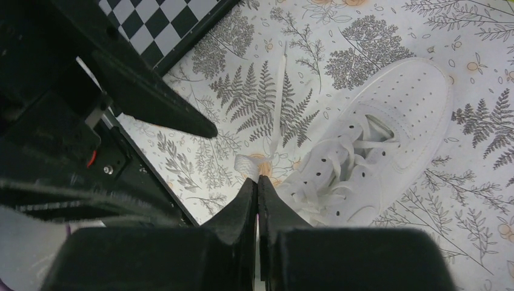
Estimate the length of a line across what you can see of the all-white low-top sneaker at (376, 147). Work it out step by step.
Physical span ≈ 9.2 cm
Endpoints: (339, 116), (415, 179)
Span in pixels = √((415 − 339)² + (179 − 116)²) = 99 px
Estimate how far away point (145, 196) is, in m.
0.135
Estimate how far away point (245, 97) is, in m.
0.348
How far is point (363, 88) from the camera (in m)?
0.248
